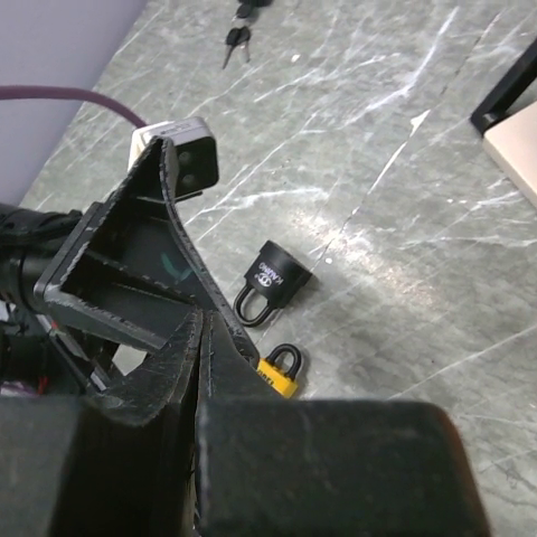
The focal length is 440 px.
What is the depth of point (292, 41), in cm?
53.3
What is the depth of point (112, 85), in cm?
69.7
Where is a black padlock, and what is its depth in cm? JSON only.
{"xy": [275, 274], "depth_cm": 43.6}
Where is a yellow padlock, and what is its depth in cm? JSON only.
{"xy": [273, 369], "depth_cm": 41.5}
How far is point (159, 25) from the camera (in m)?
0.674
